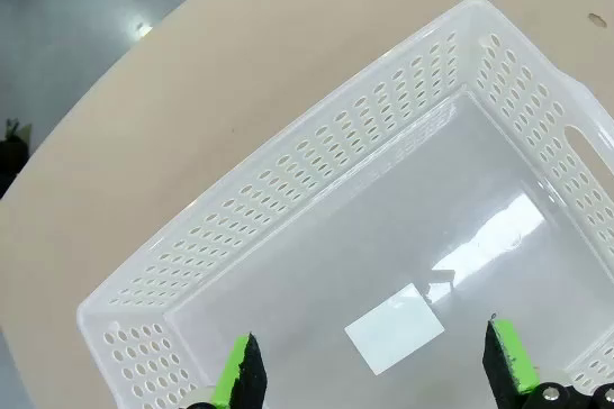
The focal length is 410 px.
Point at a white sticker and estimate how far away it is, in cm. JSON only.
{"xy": [400, 324], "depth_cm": 23.7}
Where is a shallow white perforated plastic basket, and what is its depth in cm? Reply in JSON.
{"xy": [429, 203], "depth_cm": 24.5}
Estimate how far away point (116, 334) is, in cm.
20.8
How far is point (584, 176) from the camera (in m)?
0.197
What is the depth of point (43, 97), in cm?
147.1
